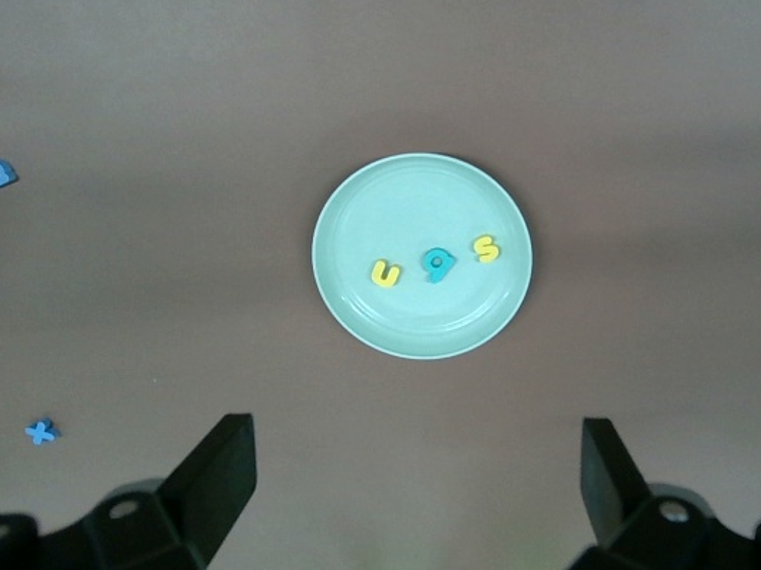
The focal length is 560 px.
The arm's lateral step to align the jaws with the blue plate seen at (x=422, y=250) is 2 cm left.
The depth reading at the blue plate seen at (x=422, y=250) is 52 cm.
